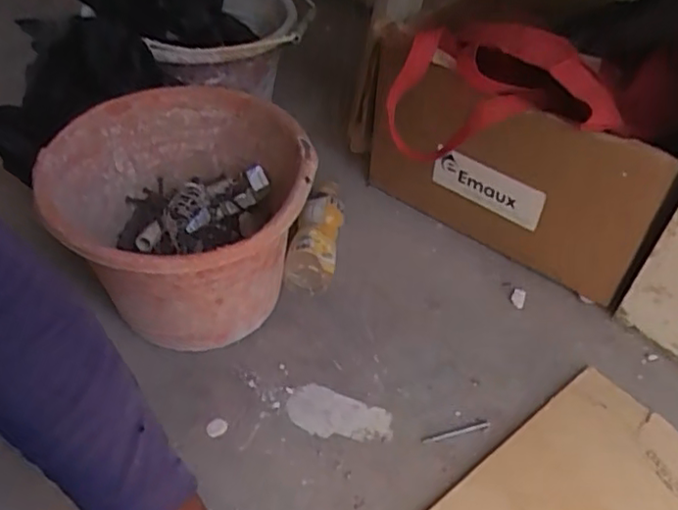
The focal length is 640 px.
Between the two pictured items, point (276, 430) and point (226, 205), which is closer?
point (276, 430)

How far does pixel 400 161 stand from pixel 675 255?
0.334m

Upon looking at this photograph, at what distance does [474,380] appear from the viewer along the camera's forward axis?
70.0cm

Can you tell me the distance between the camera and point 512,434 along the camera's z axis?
64.9 cm

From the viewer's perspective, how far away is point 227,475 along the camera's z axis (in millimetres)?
610

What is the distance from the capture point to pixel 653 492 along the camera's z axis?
60.5 cm

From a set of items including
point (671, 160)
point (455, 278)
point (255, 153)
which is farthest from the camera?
point (455, 278)

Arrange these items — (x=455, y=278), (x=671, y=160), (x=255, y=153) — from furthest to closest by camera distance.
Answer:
(x=455, y=278)
(x=255, y=153)
(x=671, y=160)

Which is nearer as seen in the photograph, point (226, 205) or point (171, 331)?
point (171, 331)

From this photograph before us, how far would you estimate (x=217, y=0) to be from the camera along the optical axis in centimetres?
89.4

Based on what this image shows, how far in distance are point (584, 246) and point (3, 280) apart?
24.24 inches

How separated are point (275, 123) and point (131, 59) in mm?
207

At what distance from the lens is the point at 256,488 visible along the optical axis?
0.601 m

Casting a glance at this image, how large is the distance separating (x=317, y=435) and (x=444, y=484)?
0.131 metres

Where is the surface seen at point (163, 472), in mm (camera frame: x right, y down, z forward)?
(-103, 127, 372)

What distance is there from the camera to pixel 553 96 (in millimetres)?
665

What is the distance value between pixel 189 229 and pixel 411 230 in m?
0.300

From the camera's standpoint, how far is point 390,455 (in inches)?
24.89

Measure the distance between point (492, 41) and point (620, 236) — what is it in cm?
26.3

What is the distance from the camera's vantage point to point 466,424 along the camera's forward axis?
65.7cm

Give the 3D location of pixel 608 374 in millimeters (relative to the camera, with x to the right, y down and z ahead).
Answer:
(299, 132, 705)

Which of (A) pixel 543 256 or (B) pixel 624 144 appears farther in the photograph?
(A) pixel 543 256

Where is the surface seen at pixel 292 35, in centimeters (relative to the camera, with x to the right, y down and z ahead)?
(-5.7, -26.9, 78.0)
